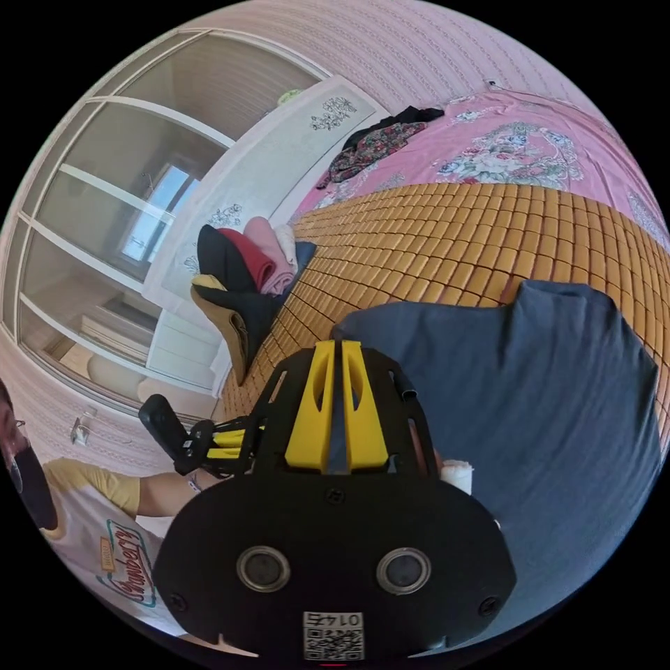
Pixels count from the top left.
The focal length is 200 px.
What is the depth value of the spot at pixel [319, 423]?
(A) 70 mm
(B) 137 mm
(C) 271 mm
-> A
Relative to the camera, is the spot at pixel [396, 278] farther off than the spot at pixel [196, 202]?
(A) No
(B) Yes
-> A
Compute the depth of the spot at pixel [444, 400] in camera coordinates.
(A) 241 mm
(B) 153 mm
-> B
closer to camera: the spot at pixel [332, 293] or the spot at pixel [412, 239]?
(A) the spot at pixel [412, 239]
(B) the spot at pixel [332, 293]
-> A
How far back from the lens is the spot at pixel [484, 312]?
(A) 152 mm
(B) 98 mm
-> A
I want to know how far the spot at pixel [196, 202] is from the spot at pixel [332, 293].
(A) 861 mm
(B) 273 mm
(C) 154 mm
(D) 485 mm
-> A
